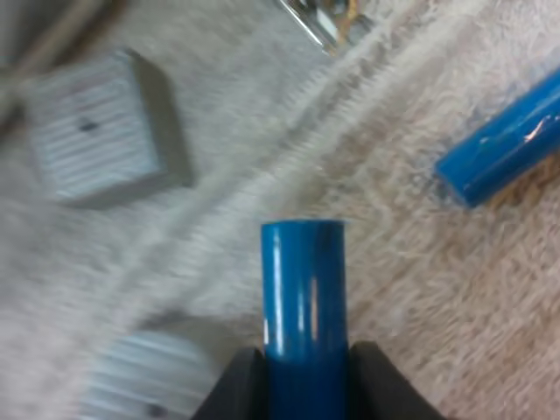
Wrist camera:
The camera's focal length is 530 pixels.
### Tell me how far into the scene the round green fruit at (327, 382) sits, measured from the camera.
I can't spot any round green fruit.

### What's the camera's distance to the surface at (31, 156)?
Approximately 21 centimeters

